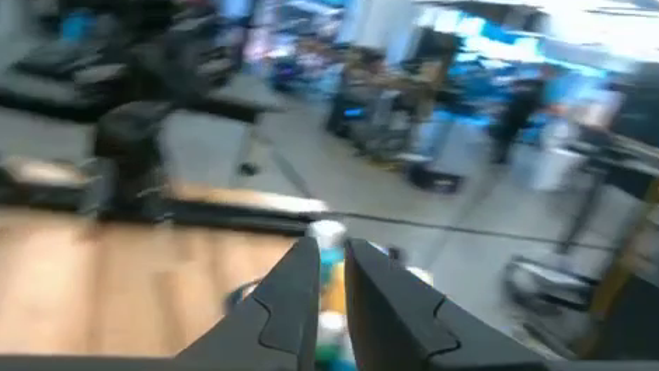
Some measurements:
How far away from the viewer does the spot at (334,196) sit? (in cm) Roughly 366.1 cm from the viewpoint.
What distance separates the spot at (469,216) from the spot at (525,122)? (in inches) I get 57.5 in.
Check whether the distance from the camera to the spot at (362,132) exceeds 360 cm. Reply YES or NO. YES.
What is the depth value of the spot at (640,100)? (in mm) It's 2543 mm away.
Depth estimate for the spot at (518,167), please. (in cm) The spot at (518,167) sits about 528.0 cm away.
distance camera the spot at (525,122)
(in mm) That's 5032 mm.
